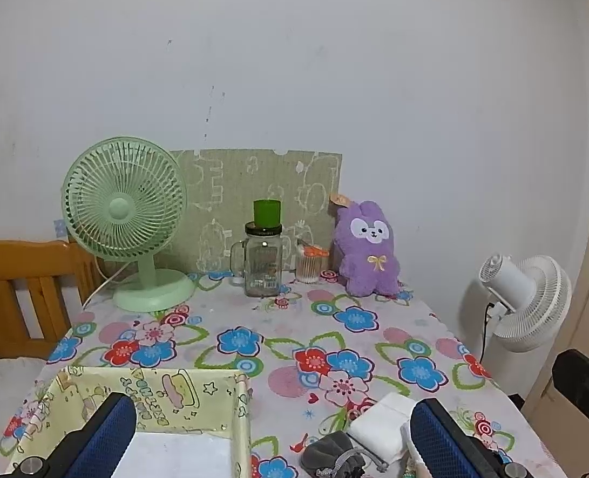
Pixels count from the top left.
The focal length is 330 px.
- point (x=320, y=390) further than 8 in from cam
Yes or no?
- Yes
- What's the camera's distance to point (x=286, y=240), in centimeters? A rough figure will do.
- 78 cm
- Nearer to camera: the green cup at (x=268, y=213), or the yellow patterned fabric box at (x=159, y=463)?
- The yellow patterned fabric box
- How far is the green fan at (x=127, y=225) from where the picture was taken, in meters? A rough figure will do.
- 0.48 m
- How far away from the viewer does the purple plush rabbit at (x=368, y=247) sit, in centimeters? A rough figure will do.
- 69 cm
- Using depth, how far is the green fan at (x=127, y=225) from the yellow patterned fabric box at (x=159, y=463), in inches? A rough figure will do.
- 14 in
